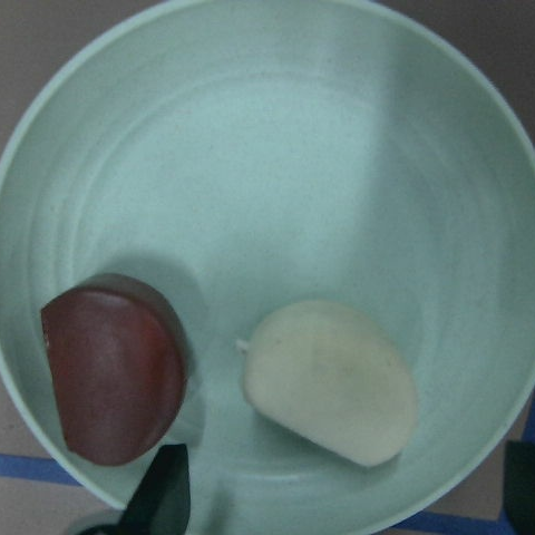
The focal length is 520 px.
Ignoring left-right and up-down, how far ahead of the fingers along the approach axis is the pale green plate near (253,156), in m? About 0.041 m, forward only.
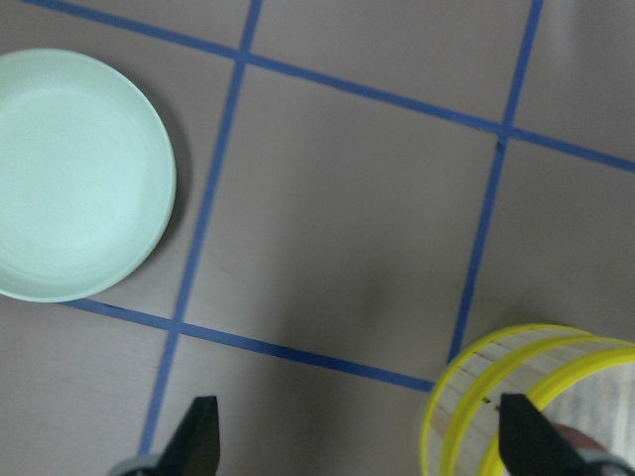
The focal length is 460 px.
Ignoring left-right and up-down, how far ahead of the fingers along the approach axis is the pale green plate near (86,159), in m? About 0.246 m, forward only.
